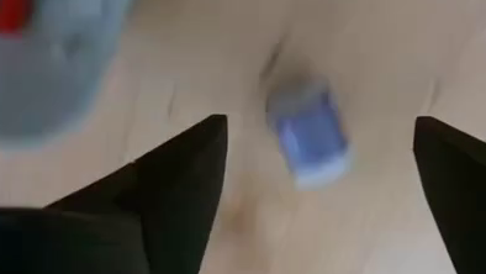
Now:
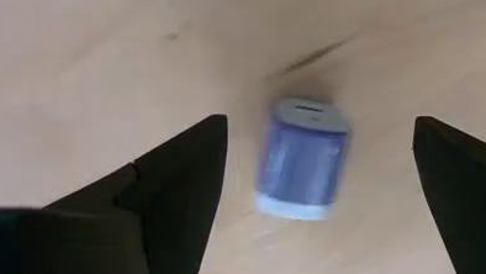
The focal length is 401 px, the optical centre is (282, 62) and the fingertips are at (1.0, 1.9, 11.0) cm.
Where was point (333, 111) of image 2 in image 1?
[313, 81]
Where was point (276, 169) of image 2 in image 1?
[296, 150]
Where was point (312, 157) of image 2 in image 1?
[314, 121]
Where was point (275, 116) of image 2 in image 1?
[273, 111]
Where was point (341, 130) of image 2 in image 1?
[323, 90]
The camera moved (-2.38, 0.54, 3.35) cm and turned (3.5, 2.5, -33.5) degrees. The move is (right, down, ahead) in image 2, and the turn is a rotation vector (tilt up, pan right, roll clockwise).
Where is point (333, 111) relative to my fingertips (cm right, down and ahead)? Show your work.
Match in image 1: (313, 81)
Lens distortion: small
Without the rotation = (313, 81) rotated by (-3.5, -2.5, 33.5) degrees = (274, 113)
Shift in x = 274 − 333 = -59 px
Pixels from centre = 274 − 282 = -8 px
Depth = (focal length × move right − pixels from centre × move ahead) ÷ shift = (401 × (-2.38) − (-8) × 3.35) ÷ (-59) = (-954.38 − (-26.8)) ÷ (-59) = -927.58 ÷ (-59) = 15.7 cm
Right of the camera = (x − centre x) × depth ÷ focal length = (333 − 282) × 15.7 ÷ 401 = 2.0 cm
Down from the camera = (y − centre y) × depth ÷ focal length = (111 − 62) × 15.7 ÷ 401 = 1.9 cm
Offset = (right, down, depth) − fingertips = (2.0, 1.9, 15.7) − (1.0, 1.9, 11.0) = (1.0, 0.0, 4.7) cm
Would closing now pinch that exact spot? no
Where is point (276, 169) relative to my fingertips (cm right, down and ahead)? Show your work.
Match in image 1: (296, 150)
Lens distortion: small
Without the rotation = (296, 150) rotated by (-3.5, -2.5, 33.5) degrees = (221, 163)
Shift in x = 221 − 276 = -55 px
Pixels from centre = 221 − 282 = -61 px
Depth = (focal length × move right − pixels from centre × move ahead) ÷ shift = (401 × (-2.38) − (-61) × 3.35) ÷ (-55) = (-954.38 − (-204.35)) ÷ (-55) = -750.03 ÷ (-55) = 13.6 cm
Right of the camera = (x − centre x) × depth ÷ focal length = (276 − 282) × 13.6 ÷ 401 = -0.2 cm
Down from the camera = (y − centre y) × depth ÷ focal length = (169 − 62) × 13.6 ÷ 401 = 3.6 cm
Offset = (right, down, depth) − fingertips = (-0.2, 3.6, 13.6) − (1.0, 1.9, 11.0) = (-1.2, 1.7, 2.6) cm
Would closing now pinch that exact spot? no
